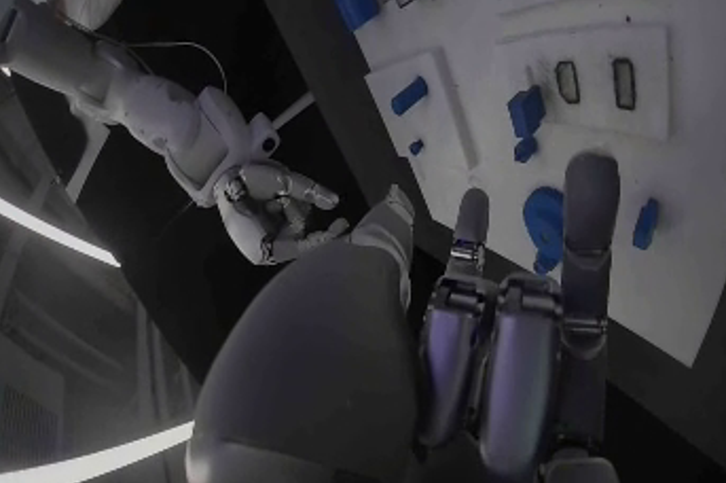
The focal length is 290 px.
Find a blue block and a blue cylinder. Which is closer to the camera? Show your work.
Blue block: pixel (528, 111), depth ~ 16.3 cm
Blue cylinder: pixel (413, 92), depth ~ 25.4 cm
Comparison: 16.3 < 25.4
Closer to the camera: blue block
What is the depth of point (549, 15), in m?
0.134
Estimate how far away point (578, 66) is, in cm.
13.2
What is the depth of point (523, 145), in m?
0.206
